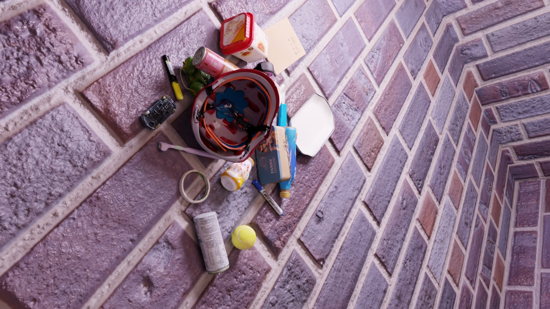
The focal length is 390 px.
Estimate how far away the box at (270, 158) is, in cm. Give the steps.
Edges: (272, 126), (279, 182)
Physical size ~ 17.1 cm
Size in the image = sqrt((279 - 272)**2 + (182 - 126)**2) = 56 px
Depth = focal length * physical size / size in the image = 390 * 17.1 / 56 = 119.1 cm
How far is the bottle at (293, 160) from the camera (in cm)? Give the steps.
Edges: (293, 127), (285, 198)
Physical size ~ 22.1 cm
Size in the image = sqrt((293 - 285)**2 + (198 - 127)**2) = 71 px
Depth = focal length * physical size / size in the image = 390 * 22.1 / 71 = 121.4 cm
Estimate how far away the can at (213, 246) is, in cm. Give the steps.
Edges: (204, 213), (219, 272)
Physical size ~ 15.4 cm
Size in the image = sqrt((219 - 204)**2 + (272 - 213)**2) = 61 px
Depth = focal length * physical size / size in the image = 390 * 15.4 / 61 = 98.5 cm
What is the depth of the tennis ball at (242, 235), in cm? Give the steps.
Edges: (243, 224), (243, 249)
Physical size ~ 6.7 cm
Size in the image = 249 - 224 = 25 px
Depth = focal length * physical size / size in the image = 390 * 6.7 / 25 = 104.5 cm
